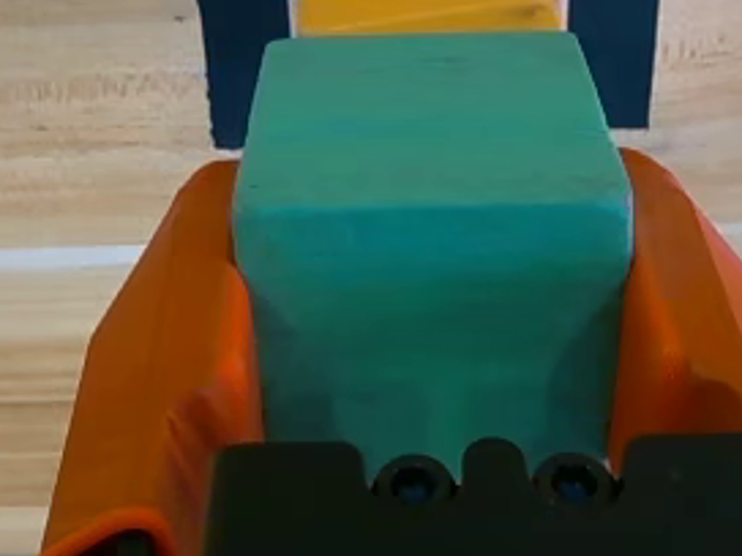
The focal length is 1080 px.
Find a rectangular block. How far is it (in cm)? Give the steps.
Pixel: (432, 192)
Edges: (238, 259), (631, 246)
Size in pixels = sqrt((631 - 238)^2 + (259 - 246)^2) = 393 px
Actual size ≈ 4.0 cm
Distance from the camera = focal length * actual size / size in pixels = 1080 * 4.0 / 393 = 11.0 cm
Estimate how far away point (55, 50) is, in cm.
24.5
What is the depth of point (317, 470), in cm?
7.8
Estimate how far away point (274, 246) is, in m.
0.11
